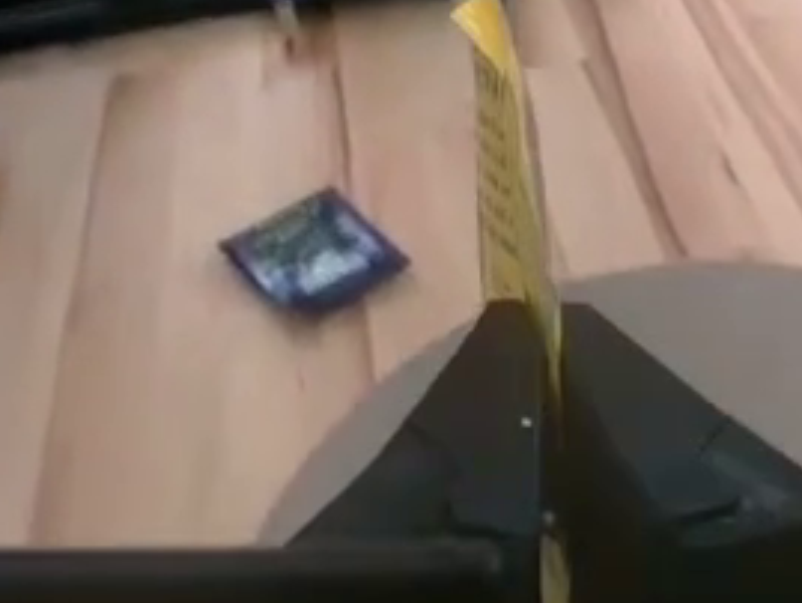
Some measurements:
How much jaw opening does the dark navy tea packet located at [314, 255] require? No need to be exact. about 6 cm
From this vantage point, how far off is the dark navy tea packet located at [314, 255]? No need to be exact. about 44 cm
